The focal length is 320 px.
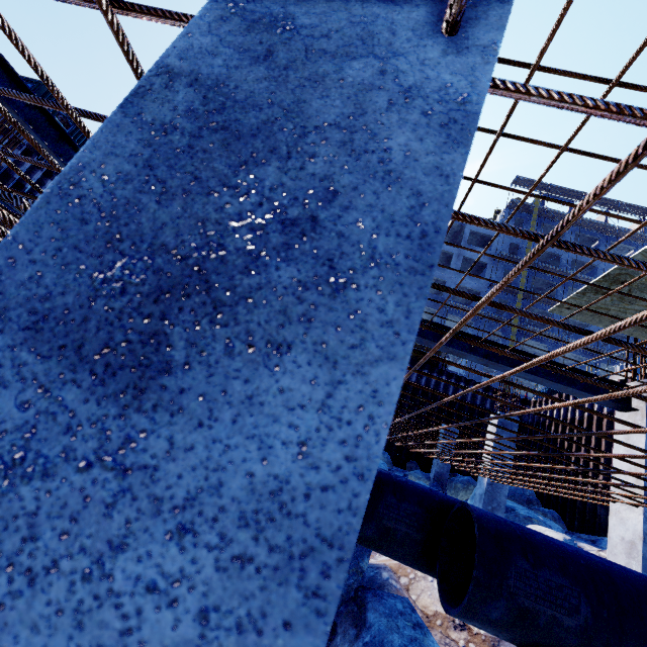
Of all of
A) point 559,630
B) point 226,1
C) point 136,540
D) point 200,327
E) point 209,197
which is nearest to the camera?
point 136,540

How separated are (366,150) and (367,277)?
9.2 inches

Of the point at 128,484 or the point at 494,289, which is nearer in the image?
the point at 128,484

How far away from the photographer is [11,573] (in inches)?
12.9

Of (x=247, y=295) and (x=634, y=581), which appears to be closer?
(x=247, y=295)

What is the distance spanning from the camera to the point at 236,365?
399 mm

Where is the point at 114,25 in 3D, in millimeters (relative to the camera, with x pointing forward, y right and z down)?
(858, -554, -790)

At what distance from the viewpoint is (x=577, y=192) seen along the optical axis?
3997 cm

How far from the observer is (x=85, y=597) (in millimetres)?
318

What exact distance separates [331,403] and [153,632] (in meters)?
0.27

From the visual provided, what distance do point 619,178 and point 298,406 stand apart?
90 cm

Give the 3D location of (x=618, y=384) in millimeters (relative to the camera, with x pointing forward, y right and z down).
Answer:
(5449, 4964, 1030)

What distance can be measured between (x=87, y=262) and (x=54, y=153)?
19.5 feet

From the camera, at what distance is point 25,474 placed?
1.18 ft

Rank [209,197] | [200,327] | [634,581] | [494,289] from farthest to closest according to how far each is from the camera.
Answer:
1. [634,581]
2. [494,289]
3. [209,197]
4. [200,327]

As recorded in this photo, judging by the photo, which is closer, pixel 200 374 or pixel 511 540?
pixel 200 374

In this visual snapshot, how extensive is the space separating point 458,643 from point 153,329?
15.7 feet

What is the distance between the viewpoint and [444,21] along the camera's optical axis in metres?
0.61

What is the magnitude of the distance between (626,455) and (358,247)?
11.2 feet

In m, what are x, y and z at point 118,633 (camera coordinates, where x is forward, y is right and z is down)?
(0.31, -0.19, 0.29)

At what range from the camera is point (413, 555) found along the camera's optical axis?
2.73 meters

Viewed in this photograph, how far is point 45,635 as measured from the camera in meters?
0.31

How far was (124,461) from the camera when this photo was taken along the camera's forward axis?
14.3 inches
